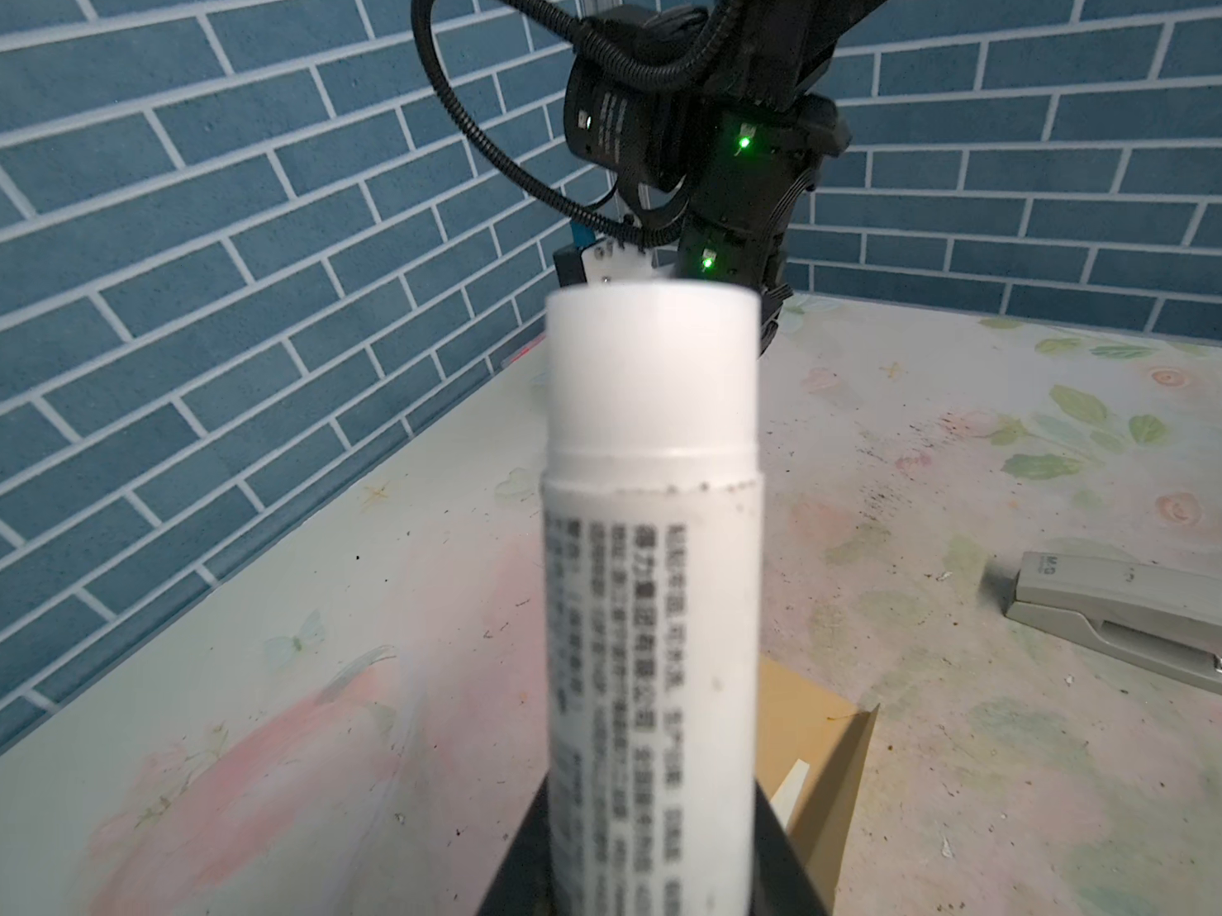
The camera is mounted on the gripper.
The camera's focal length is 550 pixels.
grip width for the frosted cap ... 0.021 meters.
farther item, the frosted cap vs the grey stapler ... The grey stapler.
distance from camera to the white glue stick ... 0.052 meters.
